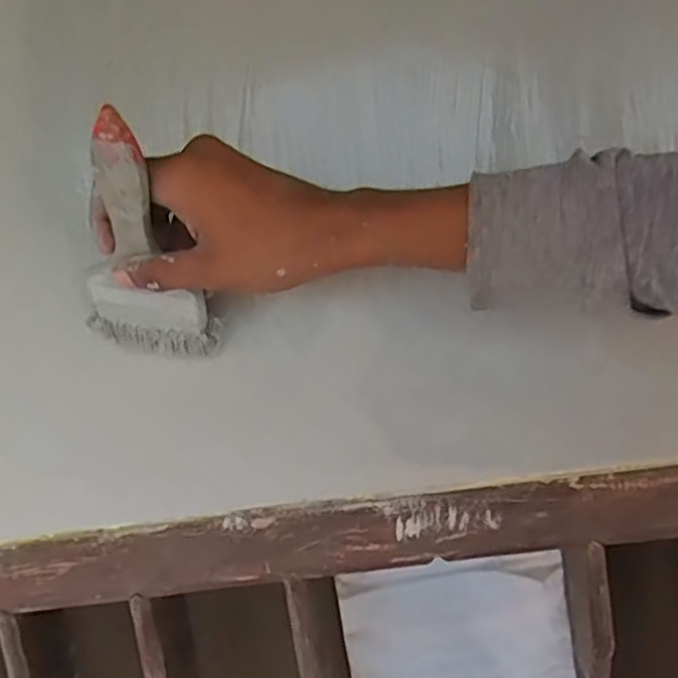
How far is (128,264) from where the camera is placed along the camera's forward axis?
14.55 inches

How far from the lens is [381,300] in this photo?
0.456m

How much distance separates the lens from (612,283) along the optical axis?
32.3cm

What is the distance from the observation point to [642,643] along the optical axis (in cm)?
73.0

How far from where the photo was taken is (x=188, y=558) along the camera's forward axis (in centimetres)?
48.3

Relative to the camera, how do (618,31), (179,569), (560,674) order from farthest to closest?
(560,674)
(179,569)
(618,31)

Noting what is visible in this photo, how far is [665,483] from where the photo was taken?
462 millimetres

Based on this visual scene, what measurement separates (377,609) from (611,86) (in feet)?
1.547

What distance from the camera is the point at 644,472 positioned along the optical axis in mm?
461

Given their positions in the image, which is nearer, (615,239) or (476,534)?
(615,239)

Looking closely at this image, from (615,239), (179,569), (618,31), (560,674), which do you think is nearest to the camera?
(615,239)

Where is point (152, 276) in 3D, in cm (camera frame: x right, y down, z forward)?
(-10.1, -3.4, 36.5)

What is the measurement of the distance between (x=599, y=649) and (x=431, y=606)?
16.9cm

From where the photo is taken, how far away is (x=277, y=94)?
44.7 cm

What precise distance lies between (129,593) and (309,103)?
0.366 m

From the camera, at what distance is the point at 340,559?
476 mm

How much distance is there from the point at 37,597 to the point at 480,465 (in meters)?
0.337

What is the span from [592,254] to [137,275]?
236 mm

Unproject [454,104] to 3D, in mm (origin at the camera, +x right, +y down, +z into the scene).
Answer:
(76, -154, 442)

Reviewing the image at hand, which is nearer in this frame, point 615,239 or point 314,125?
point 615,239

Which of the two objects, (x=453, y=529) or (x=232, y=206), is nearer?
(x=232, y=206)

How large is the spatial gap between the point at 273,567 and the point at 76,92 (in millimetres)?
369

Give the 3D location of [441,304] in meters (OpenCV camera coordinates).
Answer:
(0.069, -0.023, 0.449)
